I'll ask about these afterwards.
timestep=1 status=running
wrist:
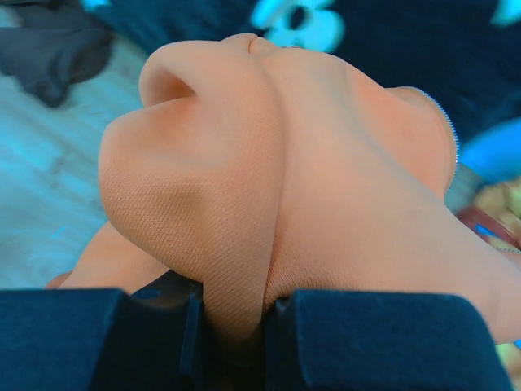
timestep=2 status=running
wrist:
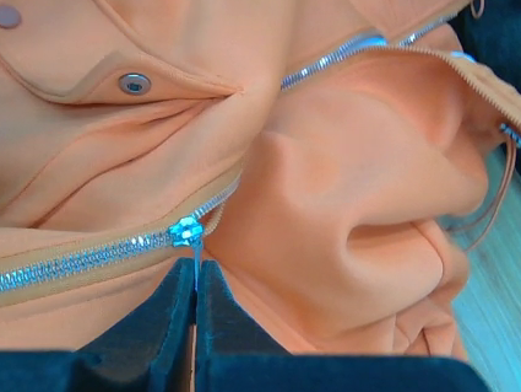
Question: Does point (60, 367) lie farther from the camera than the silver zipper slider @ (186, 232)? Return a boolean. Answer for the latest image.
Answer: False

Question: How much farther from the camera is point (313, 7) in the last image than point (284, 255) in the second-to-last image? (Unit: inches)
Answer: 10.7in.

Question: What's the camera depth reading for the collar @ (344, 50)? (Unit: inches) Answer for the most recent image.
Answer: 12.9in.

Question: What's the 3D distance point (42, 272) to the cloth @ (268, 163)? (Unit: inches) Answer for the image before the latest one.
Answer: 17.5in.

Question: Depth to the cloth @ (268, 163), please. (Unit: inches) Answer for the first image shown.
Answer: 3.1in.

